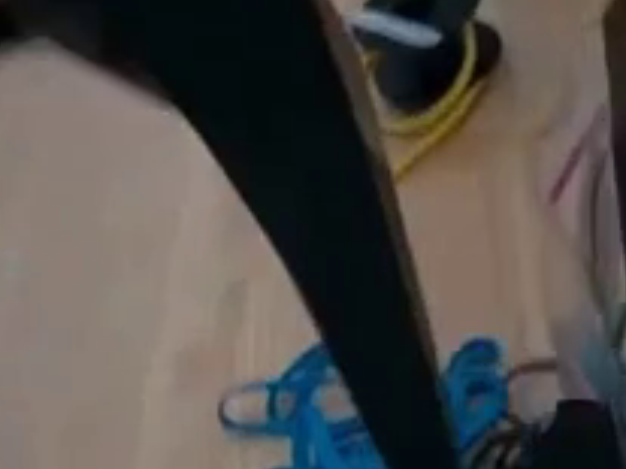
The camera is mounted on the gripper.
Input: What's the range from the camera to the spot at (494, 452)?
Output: Relative to the camera, the spot at (494, 452) sits at a depth of 348 millimeters.
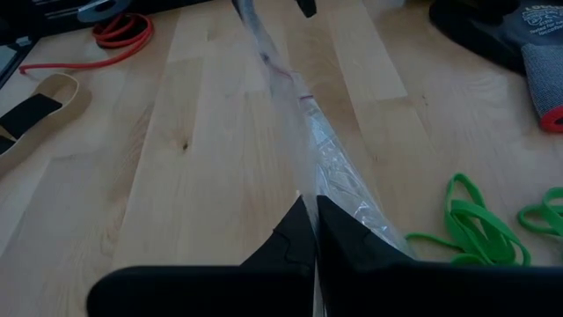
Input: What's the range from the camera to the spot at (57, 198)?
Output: Relative to the camera, the spot at (57, 198) sits at a depth of 216 millimeters.
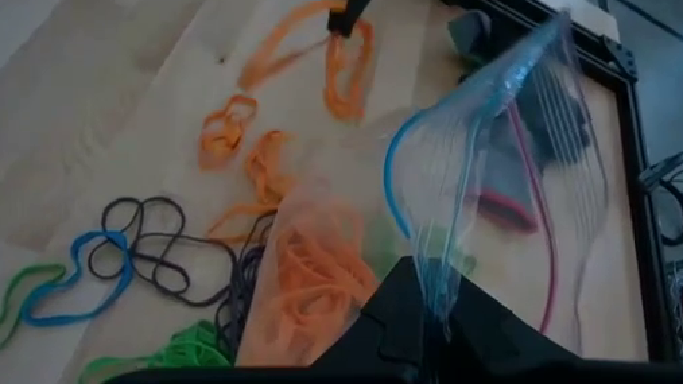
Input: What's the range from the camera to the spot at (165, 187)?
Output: Relative to the camera, the spot at (165, 187) sits at a depth of 325 millimeters.
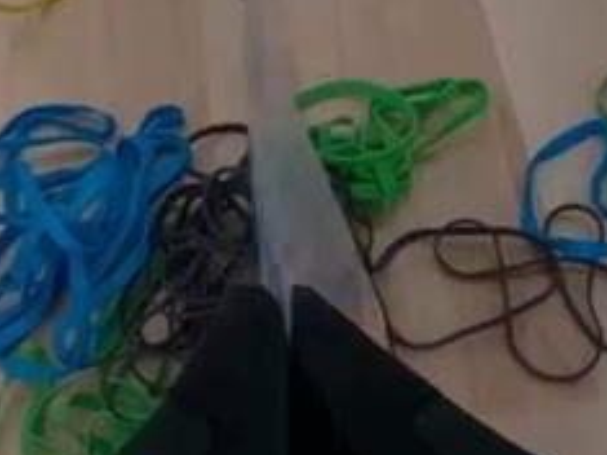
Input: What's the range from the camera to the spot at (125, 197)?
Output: Relative to the camera, the spot at (125, 197) sits at a depth of 339 millimeters.
